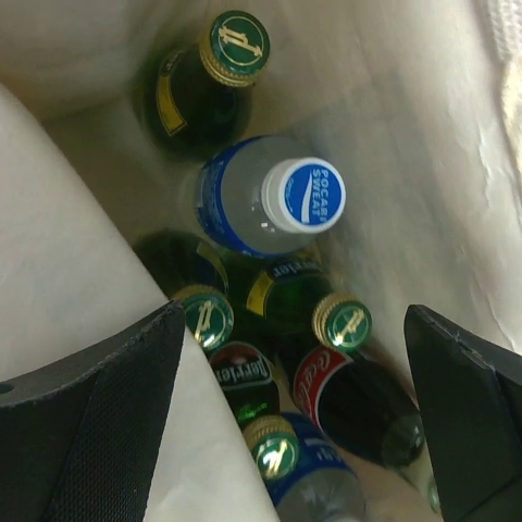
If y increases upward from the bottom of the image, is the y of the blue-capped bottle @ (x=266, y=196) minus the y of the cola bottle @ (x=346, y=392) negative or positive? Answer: positive
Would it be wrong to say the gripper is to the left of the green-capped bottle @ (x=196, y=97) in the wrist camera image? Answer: yes
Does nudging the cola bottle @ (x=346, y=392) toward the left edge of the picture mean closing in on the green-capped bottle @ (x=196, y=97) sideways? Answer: yes
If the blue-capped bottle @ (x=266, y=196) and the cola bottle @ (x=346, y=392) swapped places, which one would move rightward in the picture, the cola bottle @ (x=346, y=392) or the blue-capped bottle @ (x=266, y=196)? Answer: the blue-capped bottle
